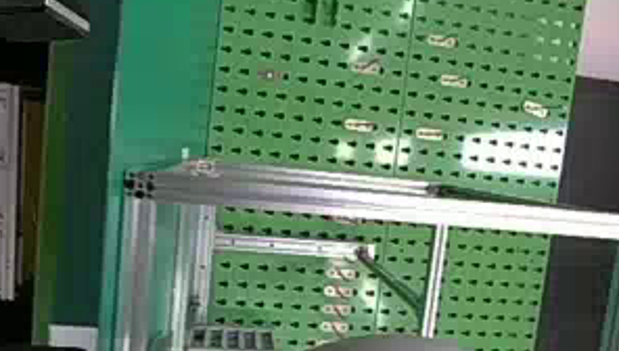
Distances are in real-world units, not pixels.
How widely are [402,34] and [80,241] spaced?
1.09 m

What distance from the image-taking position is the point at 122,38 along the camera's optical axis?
282 millimetres

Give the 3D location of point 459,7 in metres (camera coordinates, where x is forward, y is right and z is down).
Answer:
(1.235, 0.401, -0.452)

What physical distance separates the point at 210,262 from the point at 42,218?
2.874ft

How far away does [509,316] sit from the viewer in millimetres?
1305

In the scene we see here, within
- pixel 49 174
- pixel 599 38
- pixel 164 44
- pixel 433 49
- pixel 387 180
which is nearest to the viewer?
pixel 49 174

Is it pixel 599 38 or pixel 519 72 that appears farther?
pixel 599 38

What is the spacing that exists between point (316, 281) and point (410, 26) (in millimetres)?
724

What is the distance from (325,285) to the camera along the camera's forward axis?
3.969 ft

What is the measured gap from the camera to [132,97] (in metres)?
0.33

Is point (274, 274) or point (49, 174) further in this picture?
point (274, 274)

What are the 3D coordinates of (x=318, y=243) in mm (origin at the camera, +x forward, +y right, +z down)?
(1167, 24, 177)

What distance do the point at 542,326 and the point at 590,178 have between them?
47.9 cm

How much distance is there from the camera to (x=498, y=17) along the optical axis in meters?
1.26

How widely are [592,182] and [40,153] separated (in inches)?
58.23

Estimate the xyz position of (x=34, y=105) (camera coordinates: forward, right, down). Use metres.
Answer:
(0.768, -0.476, -0.121)

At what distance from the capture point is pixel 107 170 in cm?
28.0

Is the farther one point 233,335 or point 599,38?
point 599,38

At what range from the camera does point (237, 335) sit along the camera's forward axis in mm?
1130

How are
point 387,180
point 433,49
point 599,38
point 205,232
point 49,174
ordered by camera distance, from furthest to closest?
point 599,38 > point 433,49 > point 205,232 > point 387,180 > point 49,174

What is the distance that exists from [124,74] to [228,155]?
0.86 m

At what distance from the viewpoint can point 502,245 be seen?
4.230 ft

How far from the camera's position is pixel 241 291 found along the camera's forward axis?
1.17m
